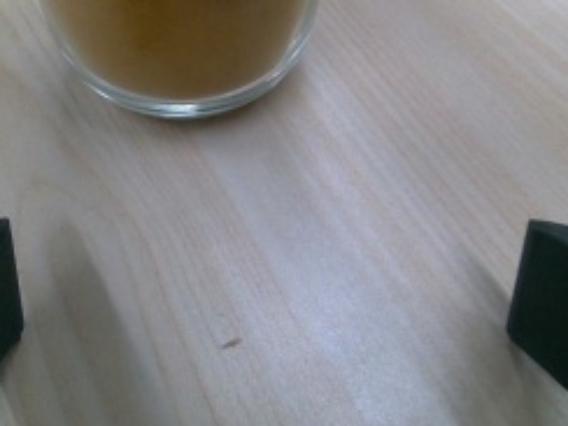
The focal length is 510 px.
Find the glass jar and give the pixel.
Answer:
(185, 5)

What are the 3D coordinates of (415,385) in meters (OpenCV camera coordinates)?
(0.031, 0.042, 0.128)

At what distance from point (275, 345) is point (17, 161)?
0.305ft

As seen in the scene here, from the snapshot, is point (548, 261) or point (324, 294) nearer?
point (548, 261)

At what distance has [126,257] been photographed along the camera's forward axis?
0.440 feet

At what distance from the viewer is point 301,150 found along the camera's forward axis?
0.154m

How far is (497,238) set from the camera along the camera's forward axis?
0.479 ft

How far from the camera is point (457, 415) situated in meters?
0.126

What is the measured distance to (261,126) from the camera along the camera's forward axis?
0.514ft

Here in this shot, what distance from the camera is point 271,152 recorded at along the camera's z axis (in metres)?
0.153

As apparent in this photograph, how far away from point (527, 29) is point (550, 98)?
31 mm

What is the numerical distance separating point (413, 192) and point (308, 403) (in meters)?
0.066

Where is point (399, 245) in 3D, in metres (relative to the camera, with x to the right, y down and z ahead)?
(0.031, 0.009, 0.144)

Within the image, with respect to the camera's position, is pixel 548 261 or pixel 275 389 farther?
pixel 275 389

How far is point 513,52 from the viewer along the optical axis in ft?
0.589

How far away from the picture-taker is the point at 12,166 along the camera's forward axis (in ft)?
0.466

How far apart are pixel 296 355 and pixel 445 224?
0.056m

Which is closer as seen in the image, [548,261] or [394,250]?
[548,261]
